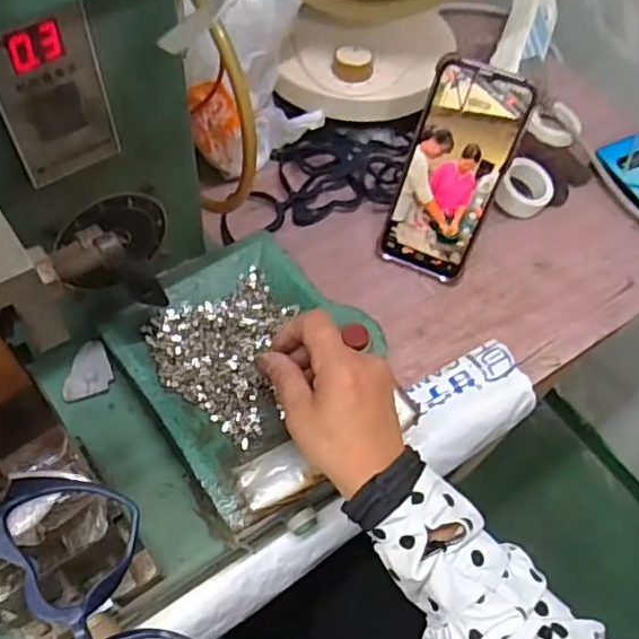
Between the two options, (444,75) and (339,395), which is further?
(444,75)

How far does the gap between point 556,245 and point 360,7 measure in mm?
275

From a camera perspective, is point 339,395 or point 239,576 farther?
point 239,576

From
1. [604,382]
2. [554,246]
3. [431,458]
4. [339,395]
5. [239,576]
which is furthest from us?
[604,382]

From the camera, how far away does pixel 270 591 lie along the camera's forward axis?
0.44 m

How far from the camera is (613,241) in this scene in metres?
0.62

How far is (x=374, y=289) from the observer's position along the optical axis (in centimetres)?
57.3

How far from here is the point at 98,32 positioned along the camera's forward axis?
0.31 m

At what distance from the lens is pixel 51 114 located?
321 mm

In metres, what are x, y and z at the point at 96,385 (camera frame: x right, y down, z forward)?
(-0.160, 0.048, 0.448)

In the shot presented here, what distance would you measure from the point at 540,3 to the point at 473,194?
0.31m

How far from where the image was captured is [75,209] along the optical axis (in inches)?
15.01

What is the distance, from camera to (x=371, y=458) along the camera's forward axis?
0.37 metres

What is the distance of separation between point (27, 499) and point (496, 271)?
45.4 cm

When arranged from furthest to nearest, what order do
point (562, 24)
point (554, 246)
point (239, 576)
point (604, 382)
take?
1. point (604, 382)
2. point (562, 24)
3. point (554, 246)
4. point (239, 576)

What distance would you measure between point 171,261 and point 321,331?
0.499 ft

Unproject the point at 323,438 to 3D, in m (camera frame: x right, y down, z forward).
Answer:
(0.002, 0.071, 0.371)

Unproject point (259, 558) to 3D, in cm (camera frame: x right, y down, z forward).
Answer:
(-4.2, 16.8, 43.1)

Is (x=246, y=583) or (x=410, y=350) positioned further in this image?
(x=410, y=350)

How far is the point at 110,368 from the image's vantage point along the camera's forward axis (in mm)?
457

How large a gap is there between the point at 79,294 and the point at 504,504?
109.2cm

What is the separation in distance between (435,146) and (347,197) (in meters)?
0.11

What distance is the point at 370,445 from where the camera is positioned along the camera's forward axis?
1.212ft
